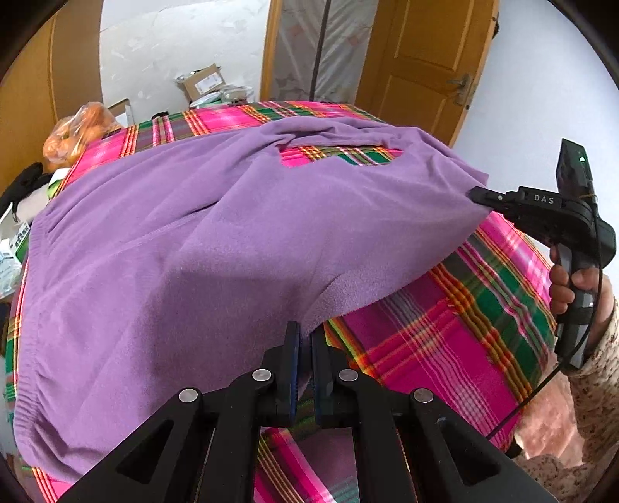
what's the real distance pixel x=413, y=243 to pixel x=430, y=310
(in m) Just about 0.059 m.
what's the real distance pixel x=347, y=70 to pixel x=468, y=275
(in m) Just about 1.942 m.
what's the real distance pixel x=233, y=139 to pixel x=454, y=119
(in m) Just about 1.143 m.
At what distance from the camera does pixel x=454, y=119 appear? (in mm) Somewhere near 849 mm.
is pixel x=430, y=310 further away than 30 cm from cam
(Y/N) N
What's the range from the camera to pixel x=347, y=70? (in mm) Depth: 1385 mm.
